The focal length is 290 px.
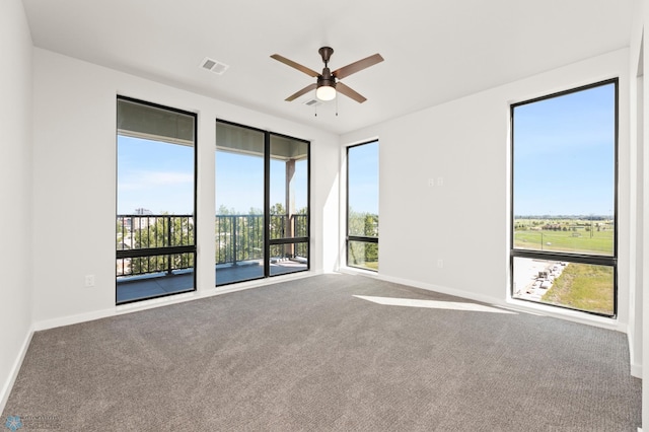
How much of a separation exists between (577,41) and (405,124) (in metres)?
2.30

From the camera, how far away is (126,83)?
3.40 meters

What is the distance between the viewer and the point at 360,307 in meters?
3.61

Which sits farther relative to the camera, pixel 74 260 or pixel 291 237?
pixel 291 237

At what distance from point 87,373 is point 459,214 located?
4.31m

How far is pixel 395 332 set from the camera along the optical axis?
2852mm

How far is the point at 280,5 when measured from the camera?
2.33 meters

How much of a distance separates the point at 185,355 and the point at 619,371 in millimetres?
3284

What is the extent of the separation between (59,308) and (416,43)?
14.5ft

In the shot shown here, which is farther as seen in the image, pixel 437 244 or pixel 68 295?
pixel 437 244

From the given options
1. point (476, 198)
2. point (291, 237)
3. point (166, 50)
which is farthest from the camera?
point (291, 237)

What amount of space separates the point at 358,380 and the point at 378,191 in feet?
12.2

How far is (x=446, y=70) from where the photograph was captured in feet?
10.9

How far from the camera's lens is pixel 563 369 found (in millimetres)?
2164

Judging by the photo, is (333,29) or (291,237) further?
(291,237)

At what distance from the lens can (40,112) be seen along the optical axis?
2.90 meters

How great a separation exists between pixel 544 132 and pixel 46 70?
18.2 ft

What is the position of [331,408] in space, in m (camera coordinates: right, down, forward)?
(0.04, 1.14, 1.72)

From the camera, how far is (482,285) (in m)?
3.89

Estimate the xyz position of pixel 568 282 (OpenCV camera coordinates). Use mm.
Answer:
(2802, 763, 3348)

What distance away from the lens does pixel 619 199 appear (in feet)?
9.56

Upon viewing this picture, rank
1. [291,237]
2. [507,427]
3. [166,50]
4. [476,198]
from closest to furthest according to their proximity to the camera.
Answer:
1. [507,427]
2. [166,50]
3. [476,198]
4. [291,237]

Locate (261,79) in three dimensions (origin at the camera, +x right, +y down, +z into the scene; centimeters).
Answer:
(-77, -166, 354)
